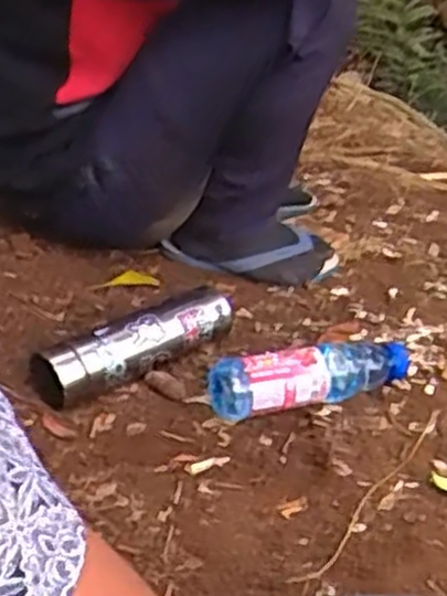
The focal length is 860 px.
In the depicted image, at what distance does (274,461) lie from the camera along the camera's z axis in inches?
32.97

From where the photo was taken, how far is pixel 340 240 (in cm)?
132.2

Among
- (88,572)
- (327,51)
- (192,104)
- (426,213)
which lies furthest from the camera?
(426,213)

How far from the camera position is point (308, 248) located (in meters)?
1.22

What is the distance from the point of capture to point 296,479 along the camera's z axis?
0.81 m

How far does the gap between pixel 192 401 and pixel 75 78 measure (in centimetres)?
40.0

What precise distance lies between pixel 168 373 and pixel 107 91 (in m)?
0.35

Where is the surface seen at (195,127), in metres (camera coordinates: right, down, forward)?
(-0.030, -0.192, 1.006)

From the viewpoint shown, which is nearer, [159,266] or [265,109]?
[265,109]

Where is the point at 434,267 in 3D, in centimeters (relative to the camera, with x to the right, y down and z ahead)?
(32.3, -4.7, 130.2)

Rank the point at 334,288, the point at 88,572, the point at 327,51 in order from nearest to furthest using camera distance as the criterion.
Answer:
1. the point at 88,572
2. the point at 327,51
3. the point at 334,288

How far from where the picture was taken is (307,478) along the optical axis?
0.81 meters

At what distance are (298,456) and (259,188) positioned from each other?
0.36m

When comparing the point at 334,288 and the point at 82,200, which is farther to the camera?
the point at 334,288

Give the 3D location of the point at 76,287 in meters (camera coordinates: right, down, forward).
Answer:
(-0.183, -0.012, 1.108)

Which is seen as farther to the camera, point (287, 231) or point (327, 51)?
point (287, 231)

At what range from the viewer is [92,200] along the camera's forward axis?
1.08 metres

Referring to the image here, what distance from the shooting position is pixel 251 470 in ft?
2.69

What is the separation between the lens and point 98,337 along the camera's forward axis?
2.952 feet

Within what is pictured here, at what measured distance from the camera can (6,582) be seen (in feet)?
0.85

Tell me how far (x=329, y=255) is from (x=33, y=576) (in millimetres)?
989

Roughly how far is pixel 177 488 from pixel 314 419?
0.19m

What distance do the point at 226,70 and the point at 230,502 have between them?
1.607 ft
